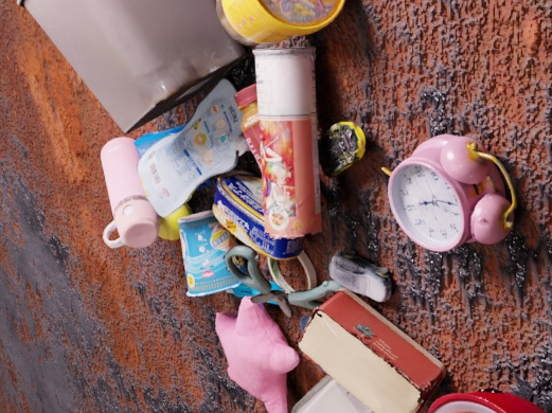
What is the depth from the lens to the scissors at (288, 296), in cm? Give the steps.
Opposite edges: (225, 253), (330, 295)
Actual size across the view ~ 14.6 cm
Apparent size = sqrt((330 - 225)**2 + (295 - 253)**2) = 113 px
Focal length ~ 970 px
Depth = focal length * actual size / apparent size = 970 * 14.6 / 113 = 125.3 cm
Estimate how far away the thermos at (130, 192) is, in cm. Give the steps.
Opposite edges: (128, 137), (131, 247)
Actual size across the view ~ 16.5 cm
Apparent size = sqrt((131 - 128)**2 + (247 - 137)**2) = 110 px
Depth = focal length * actual size / apparent size = 970 * 16.5 / 110 = 145.5 cm
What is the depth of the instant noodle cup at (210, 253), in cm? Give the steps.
Opposite edges: (203, 211), (214, 293)
Actual size across the view ~ 11.8 cm
Apparent size = sqrt((214 - 203)**2 + (293 - 211)**2) = 83 px
Depth = focal length * actual size / apparent size = 970 * 11.8 / 83 = 137.9 cm
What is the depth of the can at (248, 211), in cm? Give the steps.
Opposite edges: (224, 175), (283, 259)
Actual size across the view ~ 13.3 cm
Apparent size = sqrt((283 - 224)**2 + (259 - 175)**2) = 103 px
Depth = focal length * actual size / apparent size = 970 * 13.3 / 103 = 125.3 cm
